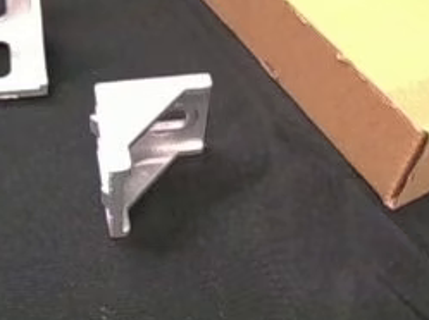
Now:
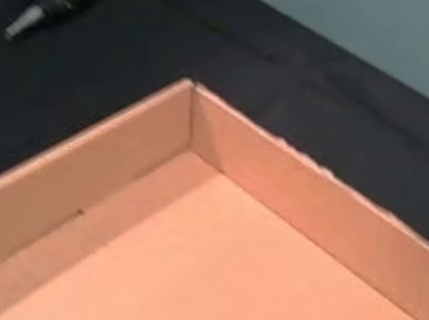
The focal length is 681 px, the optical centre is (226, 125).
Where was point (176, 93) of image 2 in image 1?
out of view
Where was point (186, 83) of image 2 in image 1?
out of view
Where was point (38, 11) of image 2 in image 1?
out of view
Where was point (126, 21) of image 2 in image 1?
out of view
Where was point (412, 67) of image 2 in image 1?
out of view
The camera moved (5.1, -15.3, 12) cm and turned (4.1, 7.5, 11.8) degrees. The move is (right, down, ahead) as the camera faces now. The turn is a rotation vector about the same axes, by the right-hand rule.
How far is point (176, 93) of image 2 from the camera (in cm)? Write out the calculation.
Match in image 1: out of view, so can't triangulate
Depth by eye: about 30.9 cm
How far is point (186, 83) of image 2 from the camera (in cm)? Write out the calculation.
Match in image 1: out of view, so can't triangulate
Depth by eye: about 31.2 cm
